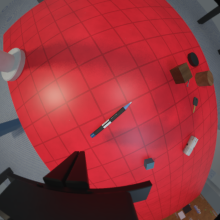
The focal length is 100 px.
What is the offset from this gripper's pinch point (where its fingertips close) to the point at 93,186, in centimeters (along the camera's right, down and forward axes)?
(-0.3, 15.1, 10.3)

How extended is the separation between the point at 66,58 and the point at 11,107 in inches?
66.09

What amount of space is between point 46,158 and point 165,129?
29.3 centimetres

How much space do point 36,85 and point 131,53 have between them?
0.210 meters

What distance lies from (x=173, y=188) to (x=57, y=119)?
45.6 centimetres

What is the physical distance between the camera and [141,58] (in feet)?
0.570

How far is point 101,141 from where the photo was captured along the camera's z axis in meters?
0.190

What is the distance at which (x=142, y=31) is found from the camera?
0.542 feet

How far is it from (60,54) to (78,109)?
12.1cm

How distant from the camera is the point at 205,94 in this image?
0.643ft

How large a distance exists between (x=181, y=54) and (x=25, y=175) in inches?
102.43

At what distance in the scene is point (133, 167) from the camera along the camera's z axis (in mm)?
205

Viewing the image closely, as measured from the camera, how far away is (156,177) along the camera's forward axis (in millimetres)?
218

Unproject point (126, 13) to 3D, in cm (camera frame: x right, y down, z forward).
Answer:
(4.9, -23.1, 15.6)

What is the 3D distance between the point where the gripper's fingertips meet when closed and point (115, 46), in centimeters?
19.5

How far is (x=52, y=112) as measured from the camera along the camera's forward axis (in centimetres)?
17.6

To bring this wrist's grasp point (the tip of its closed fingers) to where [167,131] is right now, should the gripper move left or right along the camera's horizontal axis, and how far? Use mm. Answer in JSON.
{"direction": "right", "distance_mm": 166}

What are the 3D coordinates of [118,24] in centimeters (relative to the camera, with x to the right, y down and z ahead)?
(2.6, -18.7, 16.0)

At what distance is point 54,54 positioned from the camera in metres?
0.160

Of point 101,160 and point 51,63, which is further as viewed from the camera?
point 101,160

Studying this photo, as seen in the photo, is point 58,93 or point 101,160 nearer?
point 58,93

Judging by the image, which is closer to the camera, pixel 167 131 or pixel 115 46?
pixel 115 46

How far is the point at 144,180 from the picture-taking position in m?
0.215

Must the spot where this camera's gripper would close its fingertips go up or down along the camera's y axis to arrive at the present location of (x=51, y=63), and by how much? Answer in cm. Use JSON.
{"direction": "up", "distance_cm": 15.2}

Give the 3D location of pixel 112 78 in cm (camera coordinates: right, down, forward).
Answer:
(0.6, -5.8, 17.6)
